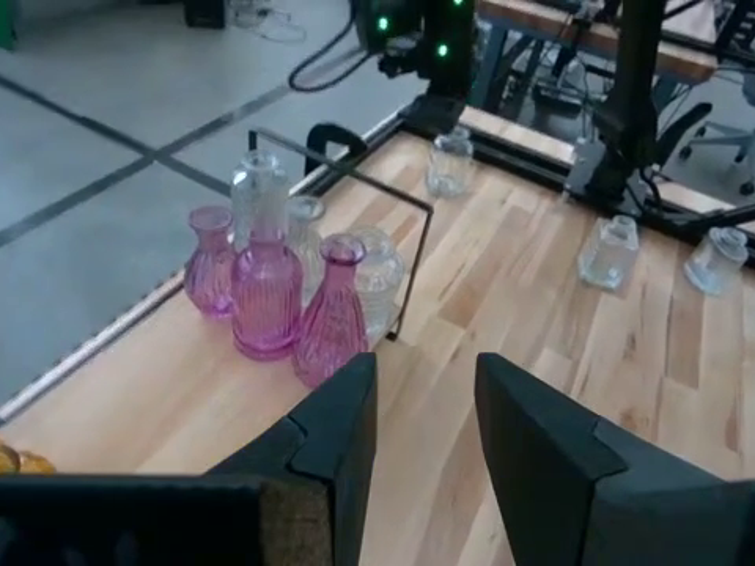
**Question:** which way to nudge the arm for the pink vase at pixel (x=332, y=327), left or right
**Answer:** left

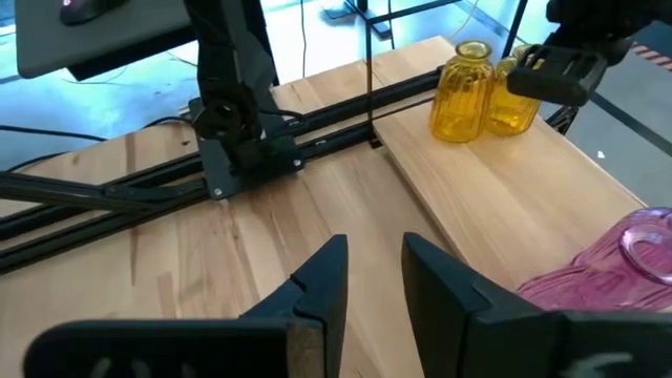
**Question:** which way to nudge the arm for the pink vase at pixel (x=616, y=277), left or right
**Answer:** right

